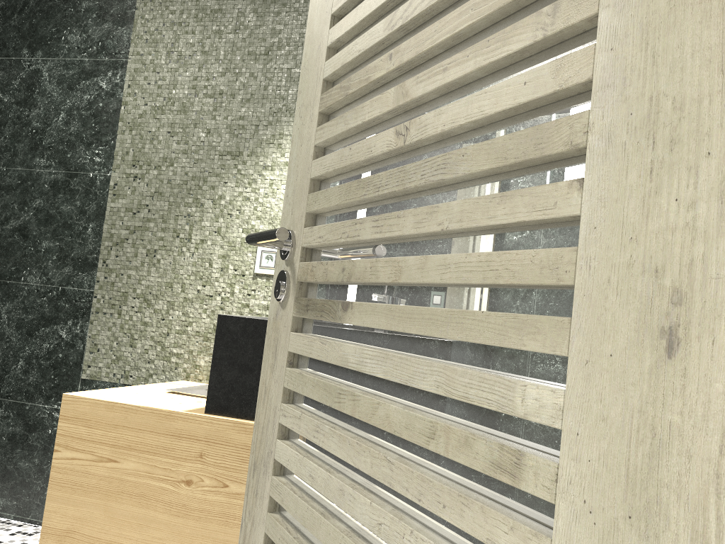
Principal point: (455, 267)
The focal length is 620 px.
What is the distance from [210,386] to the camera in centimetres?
201

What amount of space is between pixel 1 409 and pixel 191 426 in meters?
1.58

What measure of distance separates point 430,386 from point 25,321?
296cm

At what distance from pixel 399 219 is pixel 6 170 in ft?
10.1

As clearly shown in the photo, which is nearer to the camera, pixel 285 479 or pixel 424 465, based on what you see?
pixel 424 465

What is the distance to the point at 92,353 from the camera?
283 centimetres

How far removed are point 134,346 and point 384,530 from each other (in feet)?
7.92

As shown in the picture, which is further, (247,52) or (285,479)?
(247,52)

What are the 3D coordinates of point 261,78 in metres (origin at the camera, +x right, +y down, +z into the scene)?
(-0.87, -0.85, 2.80)

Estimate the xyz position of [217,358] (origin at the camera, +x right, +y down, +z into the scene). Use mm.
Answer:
(-773, 297, 2012)

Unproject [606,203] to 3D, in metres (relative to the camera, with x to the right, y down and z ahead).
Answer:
(0.13, -0.06, 0.55)

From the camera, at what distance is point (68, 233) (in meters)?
2.93

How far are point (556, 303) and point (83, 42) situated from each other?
3.29 metres

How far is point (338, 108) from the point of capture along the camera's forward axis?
1.16m

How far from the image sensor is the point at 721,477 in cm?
43

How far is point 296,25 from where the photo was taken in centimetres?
279

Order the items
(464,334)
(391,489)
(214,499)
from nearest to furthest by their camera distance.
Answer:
(464,334)
(391,489)
(214,499)

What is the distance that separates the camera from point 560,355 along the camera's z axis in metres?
0.57

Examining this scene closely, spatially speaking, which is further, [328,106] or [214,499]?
[214,499]

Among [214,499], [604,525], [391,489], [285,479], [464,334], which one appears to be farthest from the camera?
[214,499]

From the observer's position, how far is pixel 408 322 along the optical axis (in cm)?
81

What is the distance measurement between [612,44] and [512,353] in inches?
12.6

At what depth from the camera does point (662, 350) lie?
481mm
